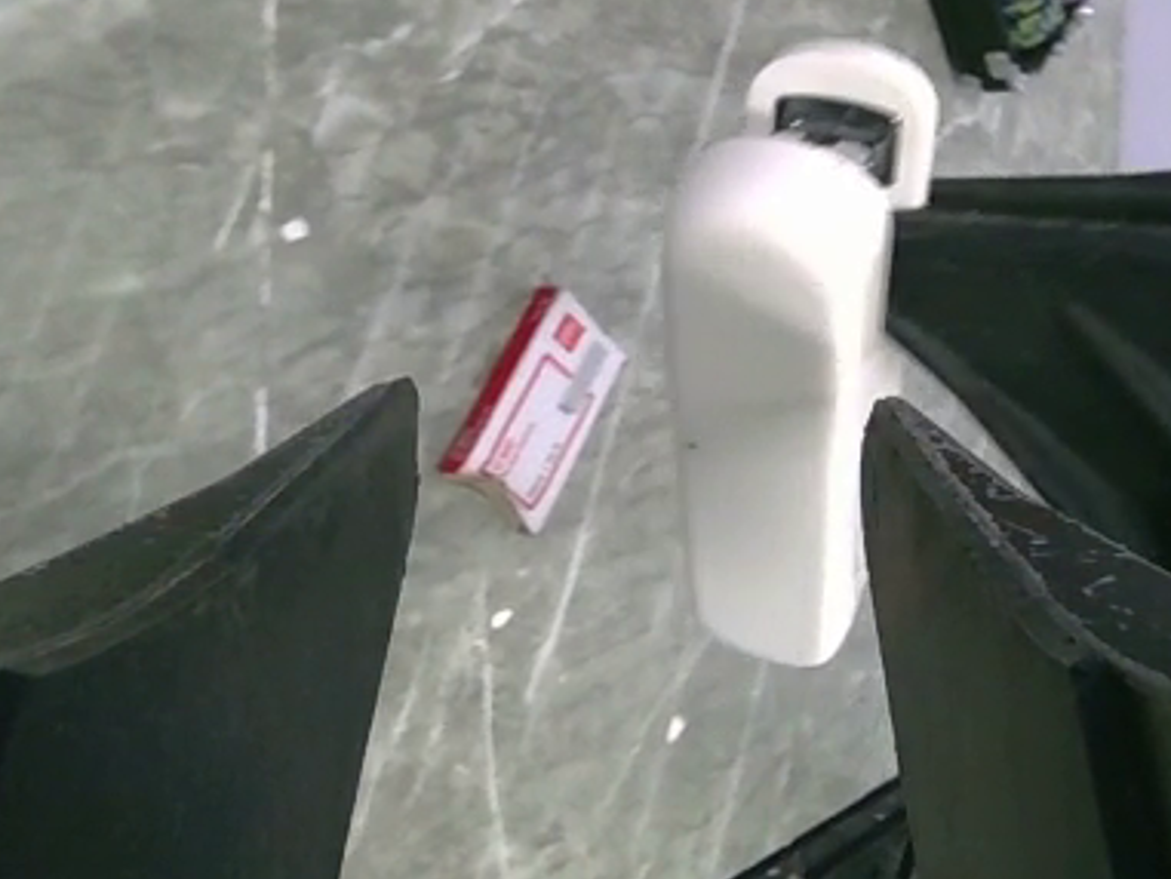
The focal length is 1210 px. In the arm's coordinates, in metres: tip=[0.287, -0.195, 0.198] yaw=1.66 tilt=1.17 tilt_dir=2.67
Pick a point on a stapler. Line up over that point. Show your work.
Stapler: at (782, 388)
Where the gripper would land: (6, 350)
Offset right in the picture ≈ 0.025 m
Offset up in the picture ≈ 0.002 m
Picture right, in the arm's axes = (cos(yaw), sin(yaw)) = (cos(1.66), sin(1.66)) = (-0.089, 0.996)
Picture up, in the arm's axes = (-sin(yaw), cos(yaw)) = (-0.996, -0.089)
Move = offset right · picture right + offset up · picture up = 0.025 · (-0.089, 0.996) + 0.002 · (-0.996, -0.089) = (-0.004, 0.025) m
Target = tip + move = (0.287, -0.195) + (-0.004, 0.025) = (0.283, -0.170) m
Length of the move = √((-0.004)² + 0.025²) = 0.025 m
Lined up already (within 0.02 m)? 0.025 ≥ 0.02, so no
